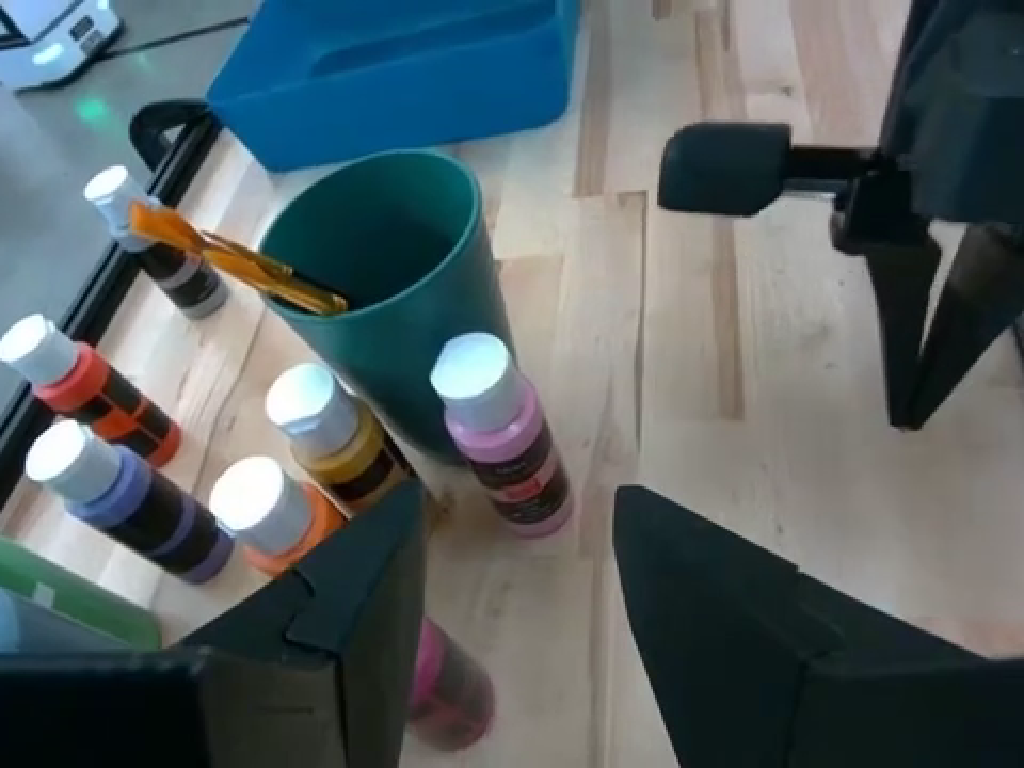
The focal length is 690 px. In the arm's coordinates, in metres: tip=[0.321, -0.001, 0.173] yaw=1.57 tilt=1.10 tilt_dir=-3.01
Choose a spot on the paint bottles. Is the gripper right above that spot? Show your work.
Paint bottles: pixel (496, 427)
Spot straight below the gripper: below the picture
Offset right in the picture ≈ -0.020 m
Offset up in the picture ≈ 0.085 m
Picture right, in the arm's axes = (cos(yaw), sin(yaw)) = (cos(1.57), sin(1.57)) = (0.001, 1.000)
Picture up, in the arm's axes = (-sin(yaw), cos(yaw)) = (-1.000, 0.001)
Move = offset right × picture right + offset up × picture up = -0.020 × (0.001, 1.000) + 0.085 × (-1.000, 0.001) = (-0.085, -0.020) m
Target = tip + move = (0.321, -0.001) + (-0.085, -0.020) = (0.236, -0.021) m
Length of the move = √((-0.085)² + (-0.020)²) = 0.087 m
Lined up (within 0.02 m)? 0.087 ≥ 0.02, so no
